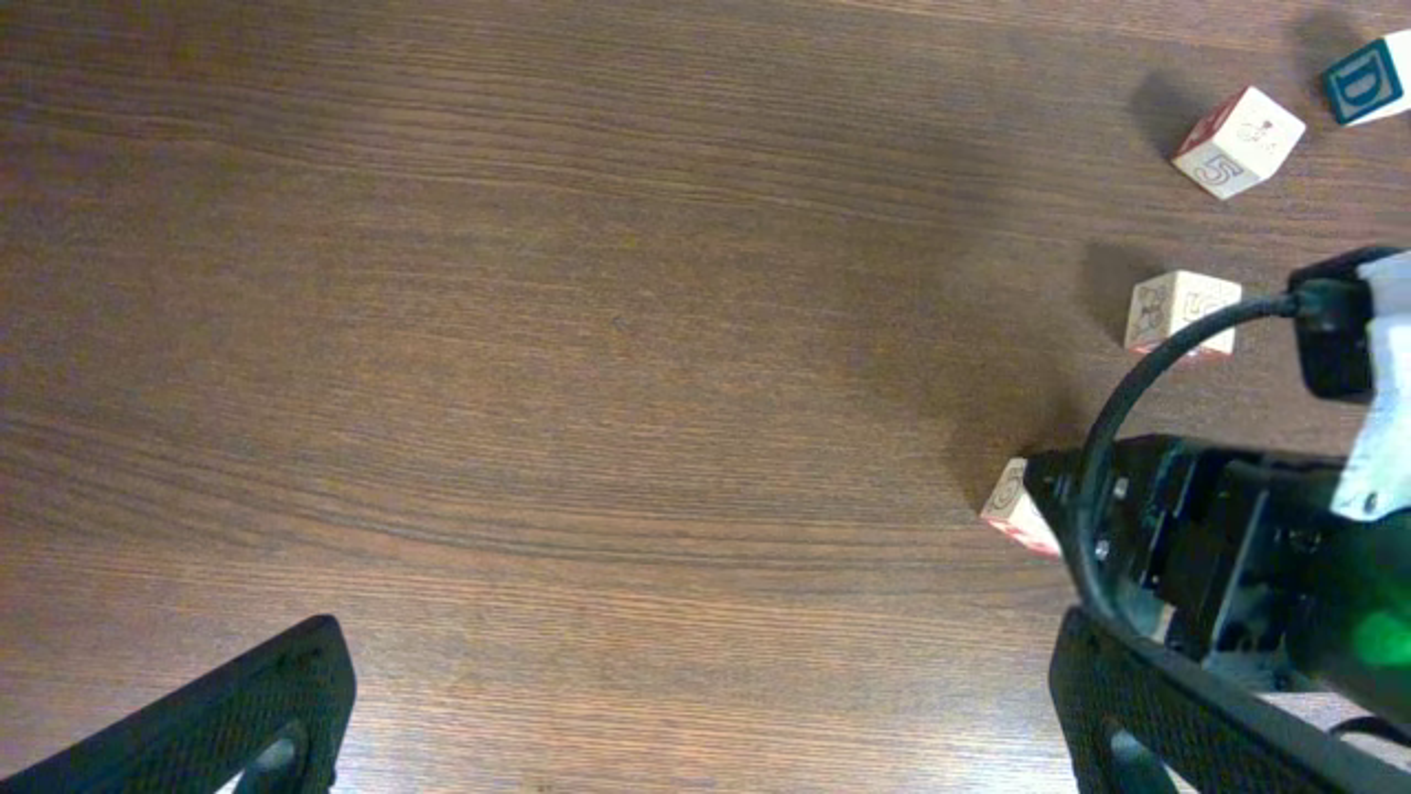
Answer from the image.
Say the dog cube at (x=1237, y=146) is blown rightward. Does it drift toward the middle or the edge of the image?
the edge
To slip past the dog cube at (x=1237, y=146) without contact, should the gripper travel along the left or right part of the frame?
left
